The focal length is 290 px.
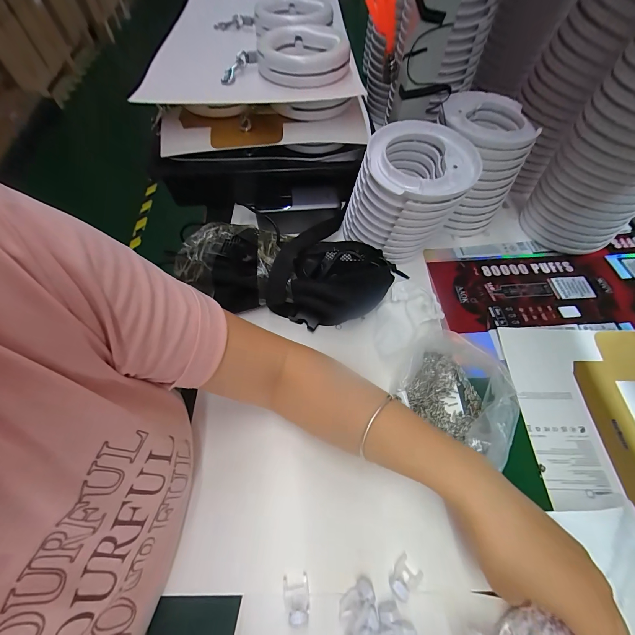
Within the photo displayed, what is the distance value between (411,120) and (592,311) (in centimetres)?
36.4

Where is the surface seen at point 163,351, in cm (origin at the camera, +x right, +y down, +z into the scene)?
(-11.0, 2.5, 20.7)

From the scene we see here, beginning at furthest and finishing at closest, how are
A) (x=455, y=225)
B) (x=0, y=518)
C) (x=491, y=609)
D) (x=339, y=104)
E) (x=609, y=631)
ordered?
1. (x=455, y=225)
2. (x=339, y=104)
3. (x=491, y=609)
4. (x=609, y=631)
5. (x=0, y=518)

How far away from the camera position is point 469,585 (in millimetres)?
254

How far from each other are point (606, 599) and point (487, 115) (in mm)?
524

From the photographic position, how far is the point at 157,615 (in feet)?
0.806

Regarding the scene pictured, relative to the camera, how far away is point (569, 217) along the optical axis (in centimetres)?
41.7

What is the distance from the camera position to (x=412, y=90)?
35.8 centimetres

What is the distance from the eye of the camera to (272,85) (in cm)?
41.9

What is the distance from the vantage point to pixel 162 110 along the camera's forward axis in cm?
43.9

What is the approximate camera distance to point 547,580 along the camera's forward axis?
190mm

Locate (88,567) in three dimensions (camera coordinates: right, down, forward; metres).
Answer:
(-0.152, 0.165, 0.191)

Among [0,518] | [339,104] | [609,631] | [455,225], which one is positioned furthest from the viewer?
[455,225]

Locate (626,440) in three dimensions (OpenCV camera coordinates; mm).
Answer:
(350, 140, 326)

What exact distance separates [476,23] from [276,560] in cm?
66.4

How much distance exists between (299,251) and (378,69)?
0.505 metres

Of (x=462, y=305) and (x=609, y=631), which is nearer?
(x=609, y=631)

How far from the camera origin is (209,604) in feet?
0.820

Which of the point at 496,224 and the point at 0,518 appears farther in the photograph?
the point at 496,224

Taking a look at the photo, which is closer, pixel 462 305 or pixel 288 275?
pixel 288 275

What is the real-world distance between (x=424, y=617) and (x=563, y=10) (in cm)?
70.6

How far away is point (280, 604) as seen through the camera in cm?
24.6

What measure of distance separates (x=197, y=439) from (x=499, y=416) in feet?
1.026
